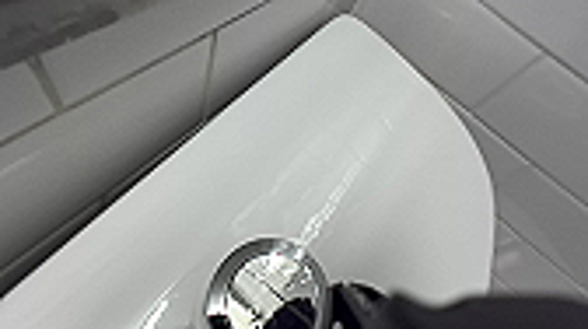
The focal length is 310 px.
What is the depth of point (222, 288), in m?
0.14
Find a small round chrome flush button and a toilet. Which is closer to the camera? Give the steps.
Small round chrome flush button: pixel (267, 288), depth ≈ 14.2 cm
Toilet: pixel (334, 166), depth ≈ 18.7 cm
Compare the depths: 14.2 < 18.7
Closer to the camera: small round chrome flush button
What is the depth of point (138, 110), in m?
0.15
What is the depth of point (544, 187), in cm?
30.3
